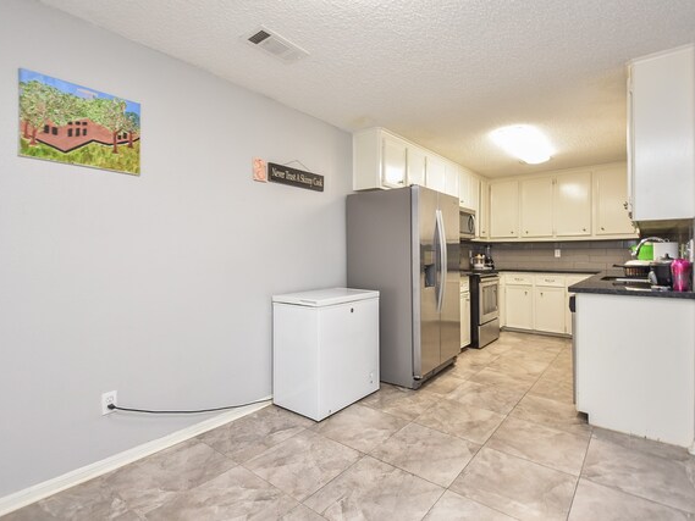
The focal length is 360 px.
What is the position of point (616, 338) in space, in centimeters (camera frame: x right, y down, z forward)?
(171, 50, 221)

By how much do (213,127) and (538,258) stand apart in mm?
4932

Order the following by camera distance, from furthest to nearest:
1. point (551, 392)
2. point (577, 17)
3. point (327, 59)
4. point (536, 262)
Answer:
point (536, 262) > point (551, 392) > point (327, 59) > point (577, 17)

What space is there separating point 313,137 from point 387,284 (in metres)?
1.46

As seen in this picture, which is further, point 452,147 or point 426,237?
point 452,147

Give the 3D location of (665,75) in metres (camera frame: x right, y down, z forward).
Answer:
(1.90, -1.11, 2.06)

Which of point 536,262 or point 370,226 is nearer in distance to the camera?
point 370,226

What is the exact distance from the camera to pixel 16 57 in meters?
1.73

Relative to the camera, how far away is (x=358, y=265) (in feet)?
11.2

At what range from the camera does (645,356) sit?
211 centimetres

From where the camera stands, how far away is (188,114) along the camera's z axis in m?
2.36

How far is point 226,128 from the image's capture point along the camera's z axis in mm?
2557

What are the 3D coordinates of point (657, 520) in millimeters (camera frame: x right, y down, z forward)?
(1303, 1091, 1452)

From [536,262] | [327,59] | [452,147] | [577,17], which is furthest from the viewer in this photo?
[536,262]

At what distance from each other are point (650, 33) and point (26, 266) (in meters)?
3.42

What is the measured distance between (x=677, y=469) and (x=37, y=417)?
10.5ft

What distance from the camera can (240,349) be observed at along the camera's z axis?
2.62 metres

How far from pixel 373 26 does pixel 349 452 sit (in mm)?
2379

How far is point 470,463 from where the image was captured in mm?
1934

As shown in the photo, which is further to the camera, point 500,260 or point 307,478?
point 500,260

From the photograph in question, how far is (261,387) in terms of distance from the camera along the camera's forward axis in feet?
9.08

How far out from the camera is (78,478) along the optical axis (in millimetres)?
1890

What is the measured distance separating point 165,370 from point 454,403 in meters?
2.04
